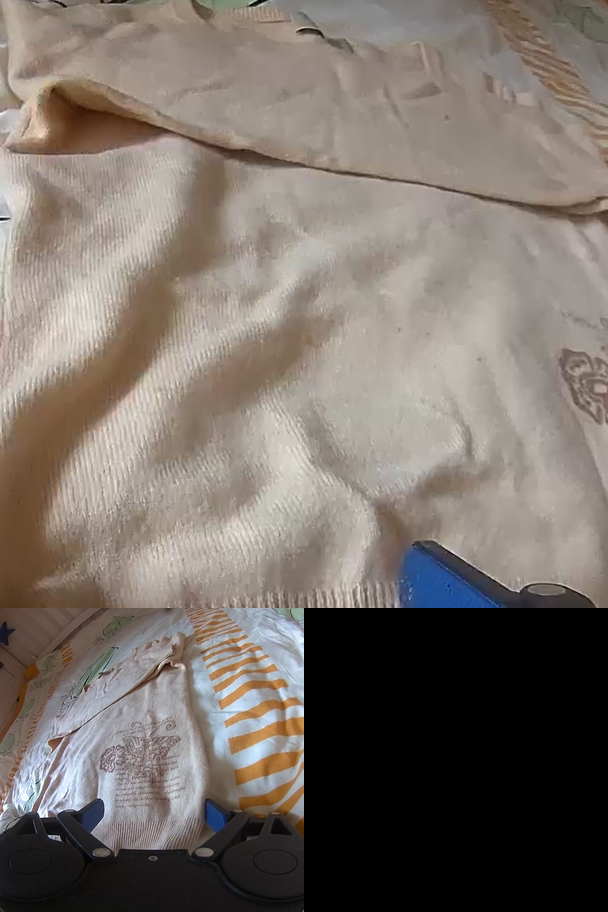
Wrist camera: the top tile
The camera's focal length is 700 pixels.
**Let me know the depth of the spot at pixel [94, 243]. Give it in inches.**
It's 9.1 in away.

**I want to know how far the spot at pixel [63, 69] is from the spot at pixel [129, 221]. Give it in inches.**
~4.7 in

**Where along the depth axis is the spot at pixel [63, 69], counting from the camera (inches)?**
I'd say 12.3 in.

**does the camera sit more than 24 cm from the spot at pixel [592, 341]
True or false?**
true

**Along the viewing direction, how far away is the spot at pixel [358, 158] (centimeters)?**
I'd estimate 34.7 cm.

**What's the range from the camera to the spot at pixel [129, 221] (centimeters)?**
Somewhere near 24.7 cm.

